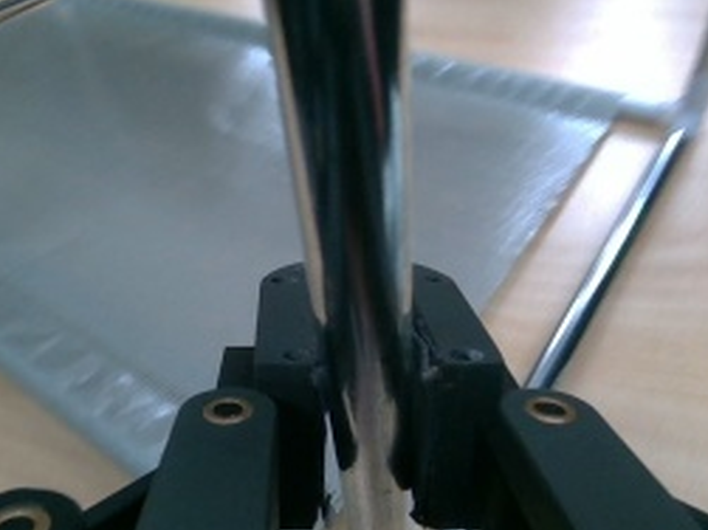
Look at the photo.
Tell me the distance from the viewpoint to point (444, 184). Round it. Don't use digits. Twenty-seven centimetres
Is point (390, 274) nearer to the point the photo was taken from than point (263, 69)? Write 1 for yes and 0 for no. 1
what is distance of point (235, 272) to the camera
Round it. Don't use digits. Twenty-four centimetres
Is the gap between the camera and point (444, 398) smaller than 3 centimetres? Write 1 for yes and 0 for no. 0
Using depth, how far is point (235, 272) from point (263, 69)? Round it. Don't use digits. Seventeen centimetres
